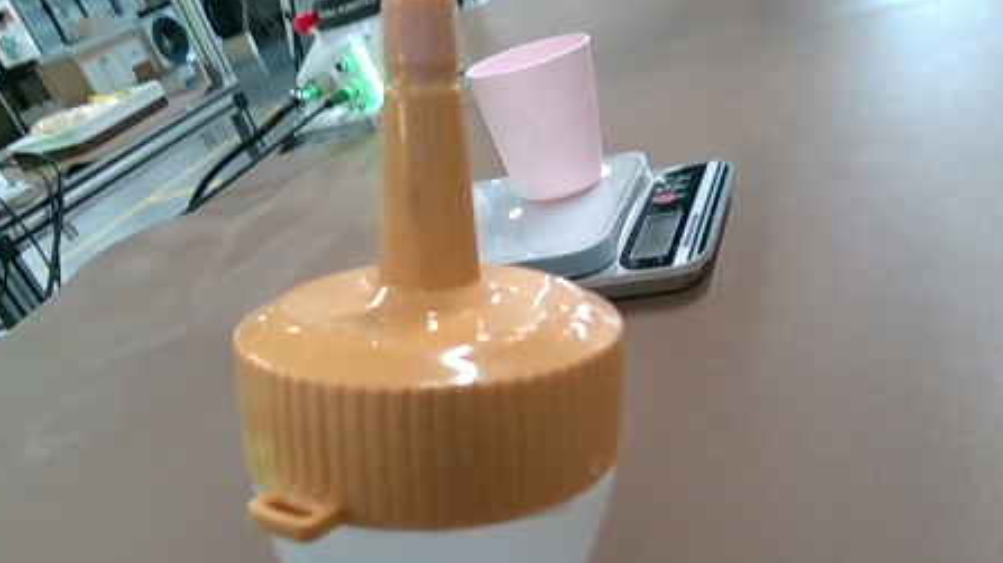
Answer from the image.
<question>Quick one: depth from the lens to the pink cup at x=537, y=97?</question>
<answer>roughly 492 mm</answer>
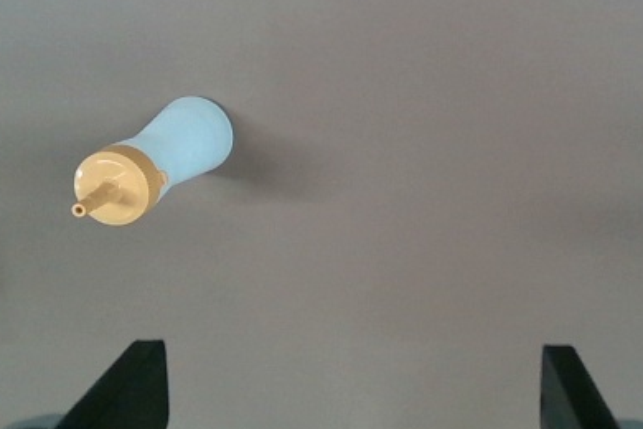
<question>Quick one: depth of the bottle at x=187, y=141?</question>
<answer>roughly 498 mm</answer>
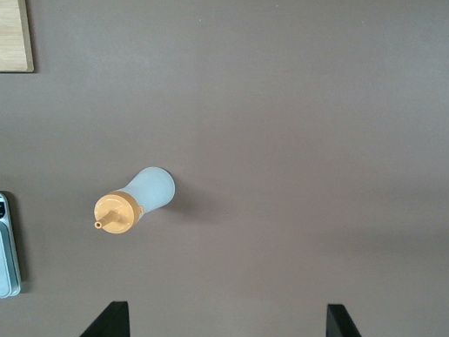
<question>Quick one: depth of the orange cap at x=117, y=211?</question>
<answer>roughly 424 mm</answer>
